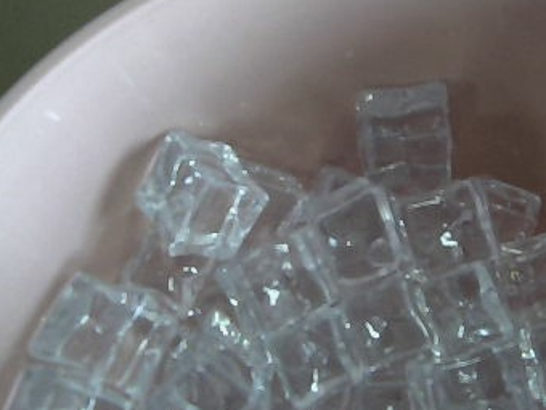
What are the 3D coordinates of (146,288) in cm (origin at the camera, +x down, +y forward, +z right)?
(2.1, 19.4, -3.2)

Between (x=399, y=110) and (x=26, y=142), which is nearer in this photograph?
(x=26, y=142)

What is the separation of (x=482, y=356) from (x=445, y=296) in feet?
0.055

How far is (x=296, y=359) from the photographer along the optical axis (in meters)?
0.186

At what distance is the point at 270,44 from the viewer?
169 mm

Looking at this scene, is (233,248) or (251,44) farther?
(233,248)

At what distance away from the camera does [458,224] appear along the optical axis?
0.193 meters

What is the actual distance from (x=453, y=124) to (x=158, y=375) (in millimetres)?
100

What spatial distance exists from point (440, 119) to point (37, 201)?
103 mm

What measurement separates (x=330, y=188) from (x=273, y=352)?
0.048 meters

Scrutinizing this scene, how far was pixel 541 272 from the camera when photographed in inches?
7.54

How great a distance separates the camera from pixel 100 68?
0.149 meters

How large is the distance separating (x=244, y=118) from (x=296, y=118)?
1.4cm

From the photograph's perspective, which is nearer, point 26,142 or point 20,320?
point 26,142

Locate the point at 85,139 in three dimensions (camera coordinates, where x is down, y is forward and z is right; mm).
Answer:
(-14, 165, -40)

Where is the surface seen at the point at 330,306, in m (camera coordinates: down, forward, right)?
(0.025, 0.187, 0.014)

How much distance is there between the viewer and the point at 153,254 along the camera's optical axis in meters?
0.194

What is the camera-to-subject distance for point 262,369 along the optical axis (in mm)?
187

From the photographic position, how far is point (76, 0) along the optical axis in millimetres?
242

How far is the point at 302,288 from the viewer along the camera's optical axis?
19.0 centimetres

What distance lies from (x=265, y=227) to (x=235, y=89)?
37 mm
